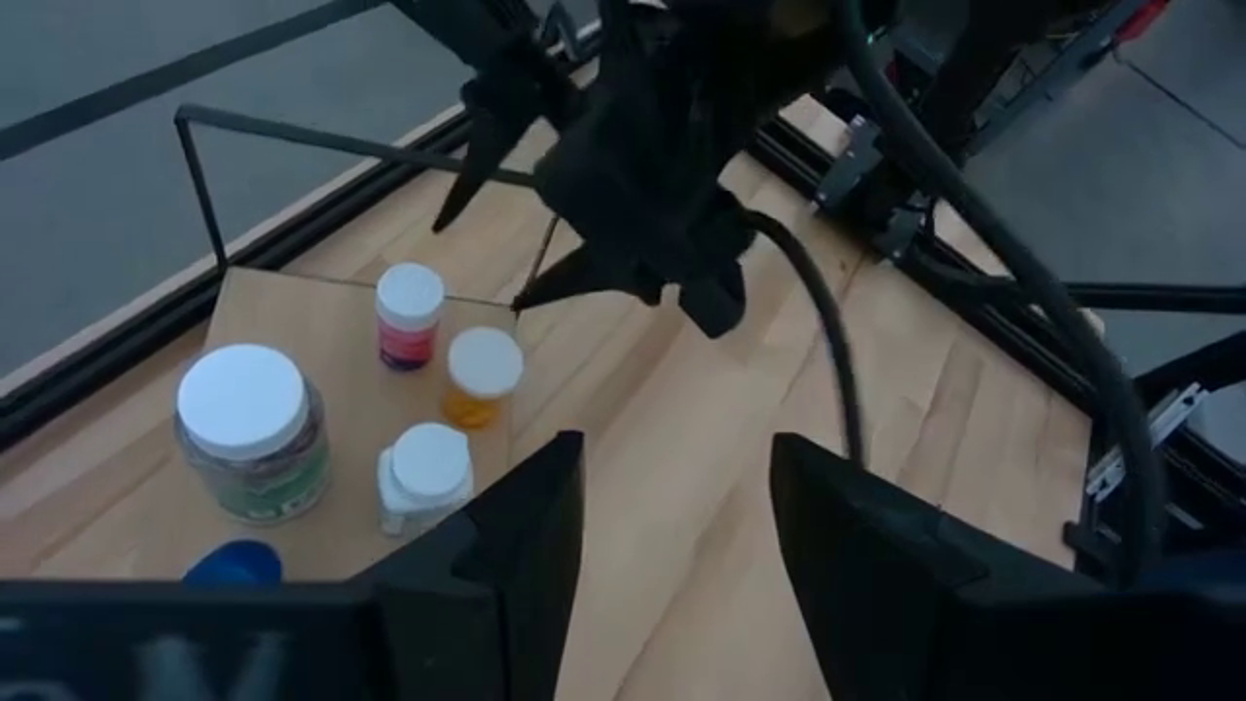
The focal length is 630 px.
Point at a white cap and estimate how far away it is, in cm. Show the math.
Pixel: (244, 407)
Edge pixels: (217, 349), (268, 452)
Apparent size = sqrt((268 - 217)^2 + (452 - 349)^2) = 115 px
Physical size ≈ 5.2 cm
Depth = focal length * physical size / apparent size = 630 * 5.2 / 115 = 28.5 cm
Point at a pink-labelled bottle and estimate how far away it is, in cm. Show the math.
Pixel: (409, 289)
Edge pixels: (378, 316), (439, 316)
Apparent size = 439 - 378 = 61 px
Physical size ≈ 3.5 cm
Depth = focal length * physical size / apparent size = 630 * 3.5 / 61 = 36.1 cm
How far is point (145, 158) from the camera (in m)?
1.403
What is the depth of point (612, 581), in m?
0.457
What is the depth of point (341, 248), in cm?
50.7
